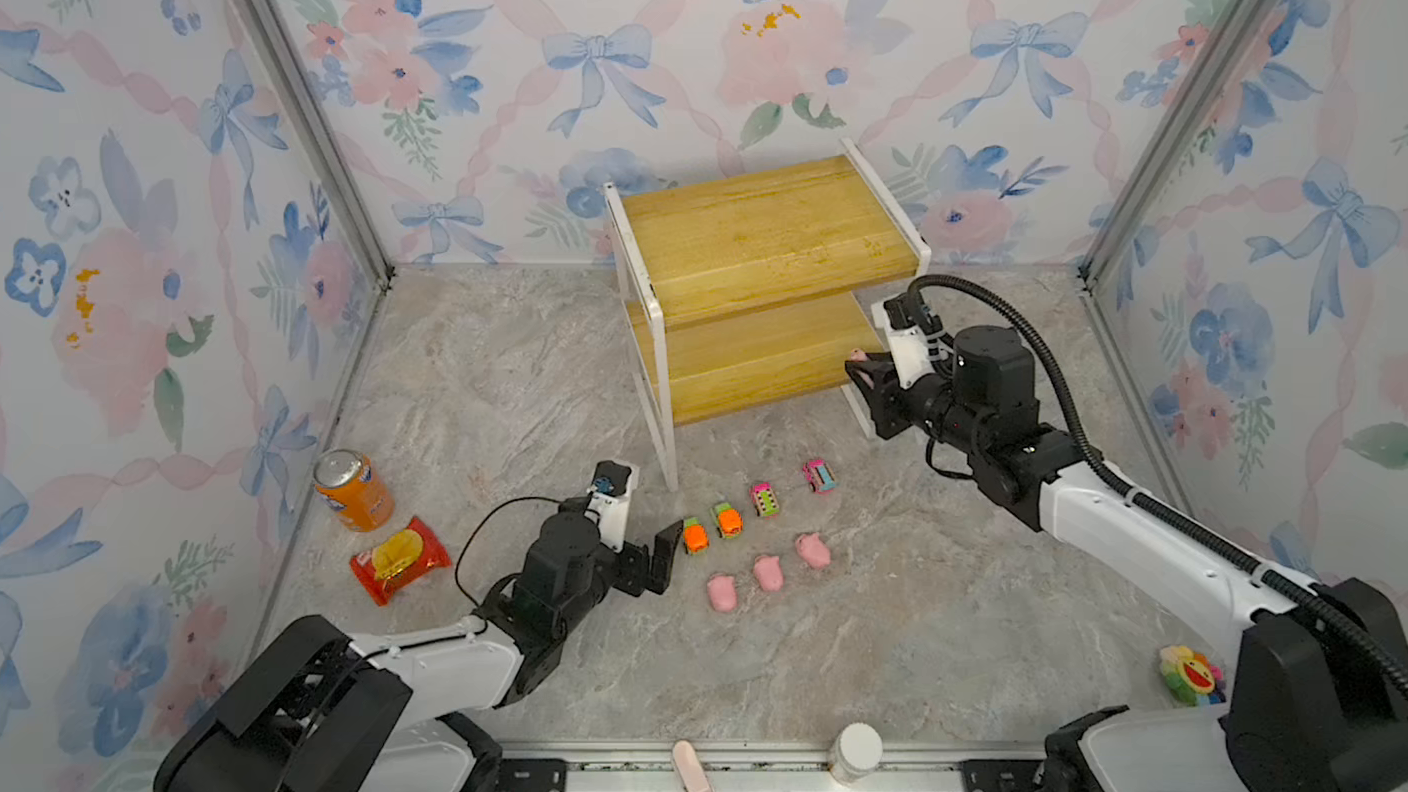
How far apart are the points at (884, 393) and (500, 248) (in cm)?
74.0
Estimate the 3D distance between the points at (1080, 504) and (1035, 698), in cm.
37.3
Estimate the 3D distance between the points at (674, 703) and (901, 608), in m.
0.286
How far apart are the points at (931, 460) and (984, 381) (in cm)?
14.2
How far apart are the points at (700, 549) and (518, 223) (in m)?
0.602
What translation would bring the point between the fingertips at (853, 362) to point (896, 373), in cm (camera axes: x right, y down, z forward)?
2.1, 0.9, -10.3
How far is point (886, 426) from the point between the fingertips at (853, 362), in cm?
11.0
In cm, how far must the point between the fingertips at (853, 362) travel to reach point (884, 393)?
11.3
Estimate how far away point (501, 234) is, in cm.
121.1
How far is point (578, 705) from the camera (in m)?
0.817
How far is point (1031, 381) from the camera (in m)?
0.645
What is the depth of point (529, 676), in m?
0.654
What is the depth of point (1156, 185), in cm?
108.5
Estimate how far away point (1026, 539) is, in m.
0.936
